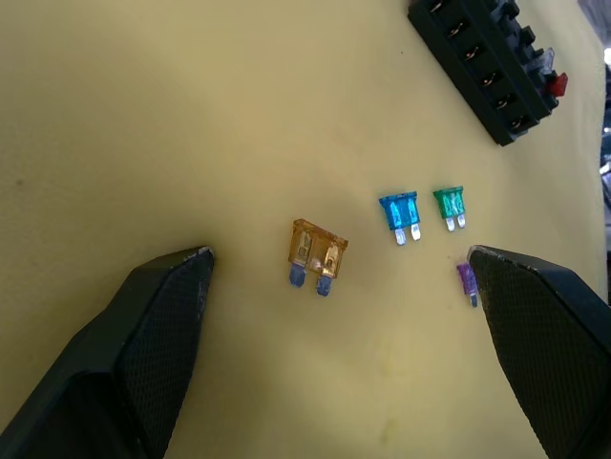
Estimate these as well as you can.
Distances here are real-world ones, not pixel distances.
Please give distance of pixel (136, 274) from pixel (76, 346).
The distance is about 18 millimetres.
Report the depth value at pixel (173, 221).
It's 89 millimetres away.
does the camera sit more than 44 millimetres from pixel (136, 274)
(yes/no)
Yes.
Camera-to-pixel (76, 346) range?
Roughly 58 millimetres from the viewpoint.
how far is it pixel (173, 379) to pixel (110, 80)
Approximately 68 millimetres.
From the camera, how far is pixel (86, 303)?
Looks like 74 millimetres.
